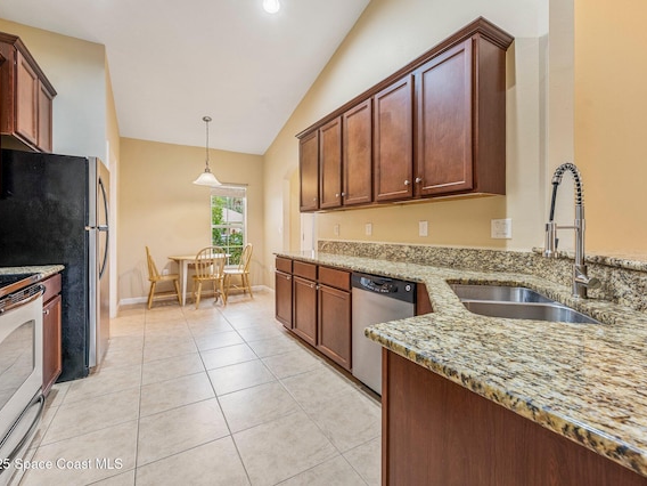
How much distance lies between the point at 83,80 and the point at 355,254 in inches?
127

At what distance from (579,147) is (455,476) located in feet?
6.12

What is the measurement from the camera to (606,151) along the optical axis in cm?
174

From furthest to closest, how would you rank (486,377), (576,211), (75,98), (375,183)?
1. (75,98)
2. (375,183)
3. (576,211)
4. (486,377)

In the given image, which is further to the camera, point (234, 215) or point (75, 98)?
point (234, 215)

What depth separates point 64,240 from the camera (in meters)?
2.36

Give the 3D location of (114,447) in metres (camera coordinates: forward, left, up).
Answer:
(1.68, 1.11, -1.09)

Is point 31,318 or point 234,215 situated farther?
point 234,215

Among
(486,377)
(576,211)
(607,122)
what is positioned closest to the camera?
(486,377)

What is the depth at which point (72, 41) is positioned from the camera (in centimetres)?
312

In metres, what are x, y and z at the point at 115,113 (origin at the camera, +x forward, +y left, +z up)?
(4.17, 2.75, 1.72)

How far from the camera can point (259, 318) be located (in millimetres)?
3986

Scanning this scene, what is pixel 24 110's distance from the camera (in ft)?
8.03

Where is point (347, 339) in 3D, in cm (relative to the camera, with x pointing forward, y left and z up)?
(233, -19, -73)

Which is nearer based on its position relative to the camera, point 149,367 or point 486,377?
point 486,377

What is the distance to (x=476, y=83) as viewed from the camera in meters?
1.77

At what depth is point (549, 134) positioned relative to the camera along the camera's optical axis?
1.68 m

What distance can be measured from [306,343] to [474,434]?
257 cm

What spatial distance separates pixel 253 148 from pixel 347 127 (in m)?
3.19

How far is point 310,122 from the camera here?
13.5ft

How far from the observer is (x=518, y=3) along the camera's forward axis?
183 cm

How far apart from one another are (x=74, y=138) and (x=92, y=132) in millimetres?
170

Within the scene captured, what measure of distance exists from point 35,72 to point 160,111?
5.52ft
